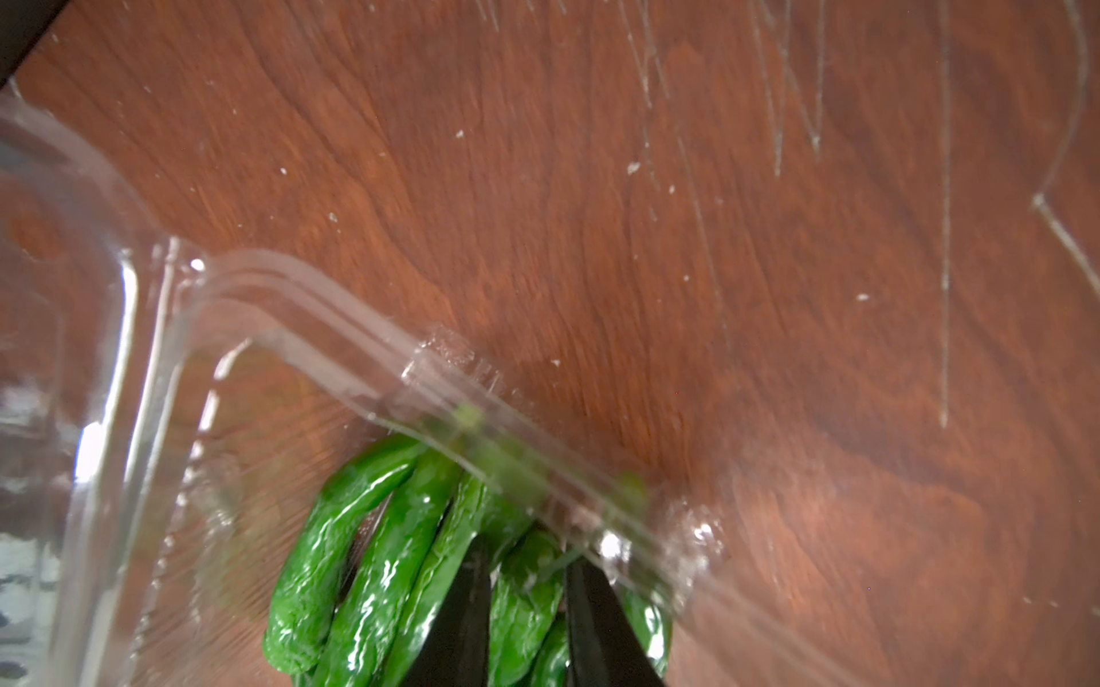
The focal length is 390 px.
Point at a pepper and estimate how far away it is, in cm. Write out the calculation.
Pixel: (364, 621)
Opposite edges: (361, 563), (412, 584)
Size in pixels = √((412 − 361)² + (584 − 563)²) = 55 px
Physical size ≈ 1.5 cm
Distance = focal length × physical size / size in pixels = 390 × 1.5 / 55 = 10.6 cm
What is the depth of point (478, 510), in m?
0.10
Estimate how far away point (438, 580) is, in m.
0.10
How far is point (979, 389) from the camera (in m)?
0.08
